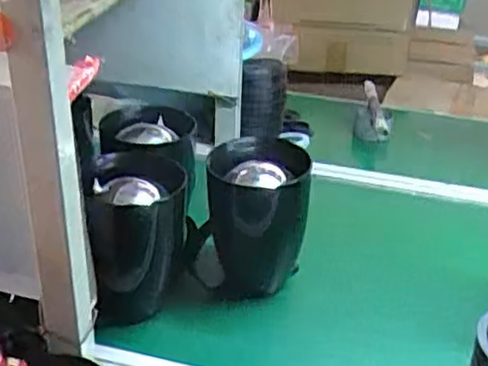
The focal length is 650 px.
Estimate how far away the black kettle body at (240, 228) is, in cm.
84.4
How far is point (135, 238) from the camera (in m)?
0.739
